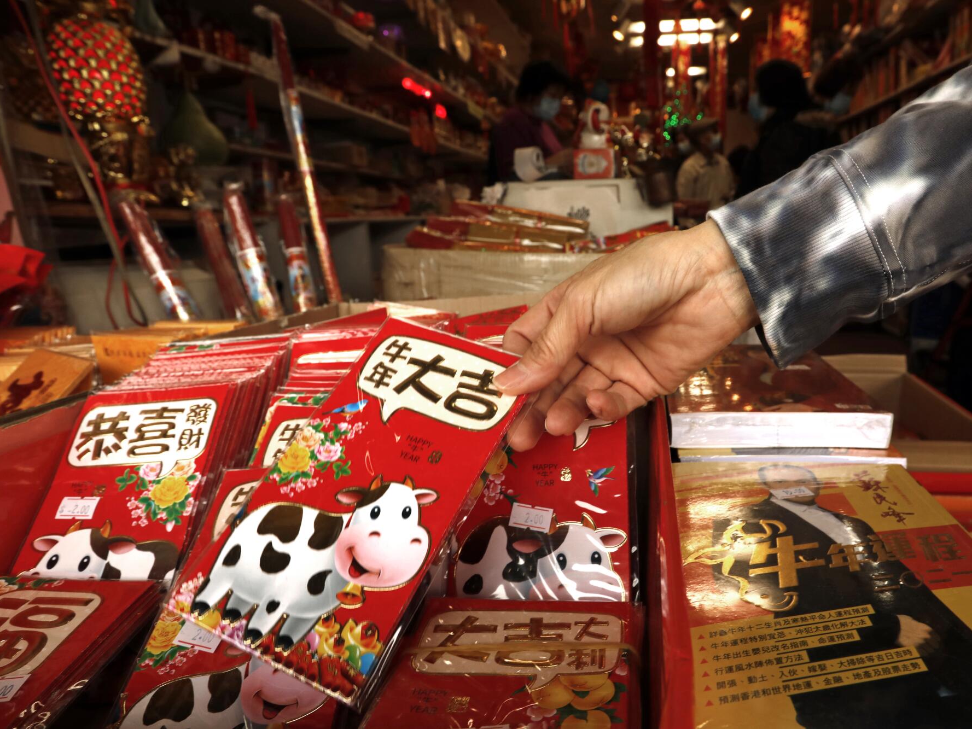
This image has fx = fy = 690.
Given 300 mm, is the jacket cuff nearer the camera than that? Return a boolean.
false
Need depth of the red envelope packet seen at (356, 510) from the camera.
337 mm
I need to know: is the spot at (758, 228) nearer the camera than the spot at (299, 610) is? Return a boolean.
false
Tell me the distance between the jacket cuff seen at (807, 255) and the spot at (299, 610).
314 mm
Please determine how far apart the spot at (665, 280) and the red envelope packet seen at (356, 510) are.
210 mm
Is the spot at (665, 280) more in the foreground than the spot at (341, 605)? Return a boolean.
false
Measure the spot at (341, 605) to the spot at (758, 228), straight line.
288 mm
